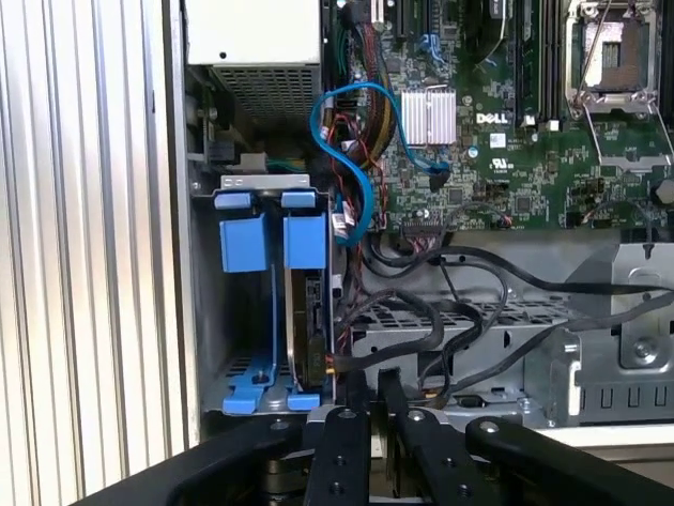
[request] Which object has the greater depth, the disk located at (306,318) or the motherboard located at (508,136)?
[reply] The motherboard
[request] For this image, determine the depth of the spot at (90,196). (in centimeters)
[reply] 35.4 cm
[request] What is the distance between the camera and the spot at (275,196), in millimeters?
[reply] 221 mm
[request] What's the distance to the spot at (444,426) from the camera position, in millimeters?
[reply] 103 mm
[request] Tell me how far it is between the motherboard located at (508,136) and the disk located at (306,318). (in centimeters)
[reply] 24.5 cm
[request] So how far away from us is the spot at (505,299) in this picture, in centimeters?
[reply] 29.5 cm
